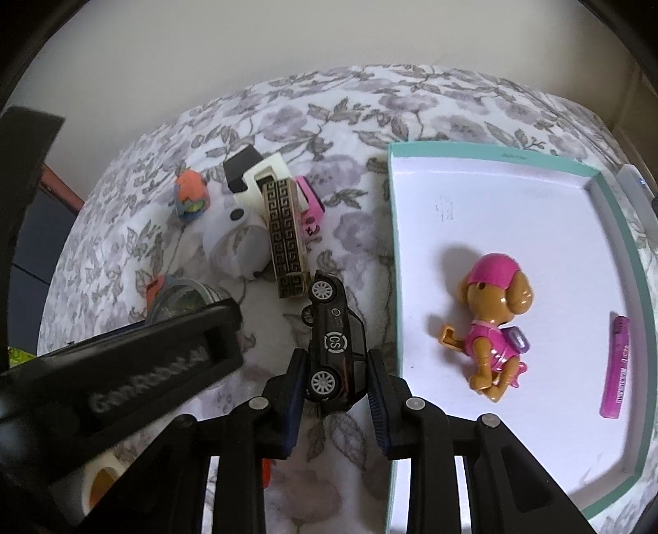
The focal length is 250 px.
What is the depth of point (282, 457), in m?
0.064
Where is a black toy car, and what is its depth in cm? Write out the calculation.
Location: (337, 347)
Endpoints: (330, 275), (339, 411)
Span in pixels = sqrt((339 - 330)^2 + (411 - 275)^2) = 136 px
Physical span: about 6.4 cm
Distance from the camera = focal length * physical span / span in pixels = 250 * 6.4 / 136 = 11.8 cm
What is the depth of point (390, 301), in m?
0.160
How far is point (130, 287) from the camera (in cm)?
22.8
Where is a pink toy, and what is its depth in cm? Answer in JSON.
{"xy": [311, 217], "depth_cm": 17.8}
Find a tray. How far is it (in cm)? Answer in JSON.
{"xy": [464, 201], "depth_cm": 17.0}
